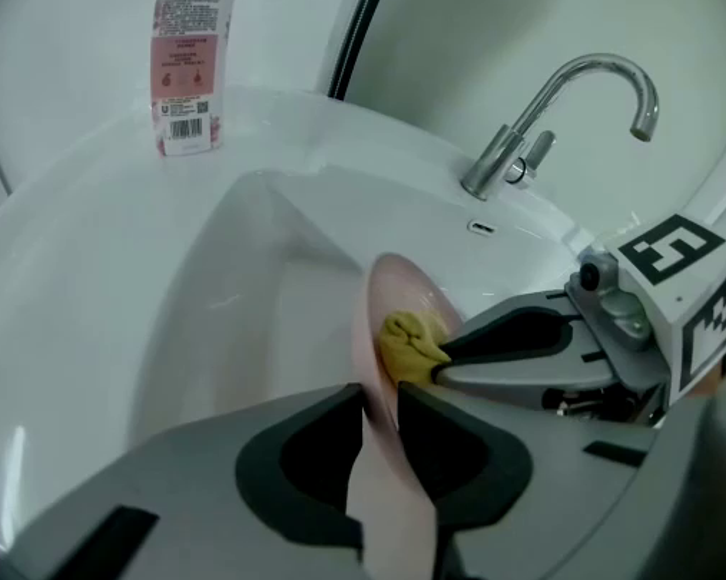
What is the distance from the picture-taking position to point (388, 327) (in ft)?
0.47

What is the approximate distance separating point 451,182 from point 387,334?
24.0 cm

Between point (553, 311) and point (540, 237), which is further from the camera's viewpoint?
point (540, 237)

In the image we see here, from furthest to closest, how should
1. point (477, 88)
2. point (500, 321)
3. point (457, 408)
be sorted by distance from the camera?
point (477, 88) > point (500, 321) > point (457, 408)

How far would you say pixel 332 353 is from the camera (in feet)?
0.75

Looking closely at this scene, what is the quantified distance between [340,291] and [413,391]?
0.598ft

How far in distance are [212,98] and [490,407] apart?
29.0 centimetres

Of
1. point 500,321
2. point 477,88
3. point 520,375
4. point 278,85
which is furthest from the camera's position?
point 477,88

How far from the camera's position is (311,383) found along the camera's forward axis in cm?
20.5

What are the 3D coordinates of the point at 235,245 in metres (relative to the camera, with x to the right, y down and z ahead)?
(-0.110, -0.037, 0.172)

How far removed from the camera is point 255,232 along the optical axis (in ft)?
0.67

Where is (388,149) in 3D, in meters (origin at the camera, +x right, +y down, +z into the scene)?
(0.032, -0.185, 0.252)

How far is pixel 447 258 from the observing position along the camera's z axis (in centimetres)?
29.7

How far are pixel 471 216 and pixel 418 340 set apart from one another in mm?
199

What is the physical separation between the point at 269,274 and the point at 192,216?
111 millimetres

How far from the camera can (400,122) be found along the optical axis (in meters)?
0.24

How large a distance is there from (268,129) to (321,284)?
0.20 metres

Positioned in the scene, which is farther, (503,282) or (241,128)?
(503,282)

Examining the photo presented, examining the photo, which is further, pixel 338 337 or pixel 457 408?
pixel 338 337

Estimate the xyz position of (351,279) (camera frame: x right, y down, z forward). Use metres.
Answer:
(-0.015, -0.013, 0.278)

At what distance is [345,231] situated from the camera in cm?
24.7

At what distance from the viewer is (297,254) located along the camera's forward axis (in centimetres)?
25.7

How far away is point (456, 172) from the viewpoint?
0.929 ft
